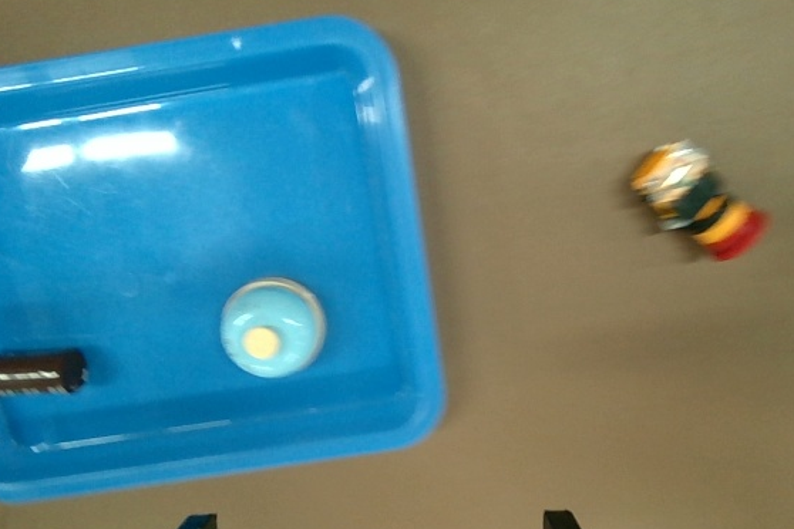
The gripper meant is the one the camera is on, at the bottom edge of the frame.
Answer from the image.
**In gripper coordinates, how is the tray at column 140, row 181 offset from the fingertips (cm)?**
16.1 cm to the left, 12.6 cm up, 19.7 cm forward

**To center the dark electrolytic capacitor at column 17, row 373 on the gripper's axis, what sideways and vertical motion is required (cm)?**
24.2 cm to the left, 0.6 cm up

**Along the approach direction, how far must the gripper still advance to reach the dark electrolytic capacitor at column 17, row 373 (cm)?**
around 18.8 cm

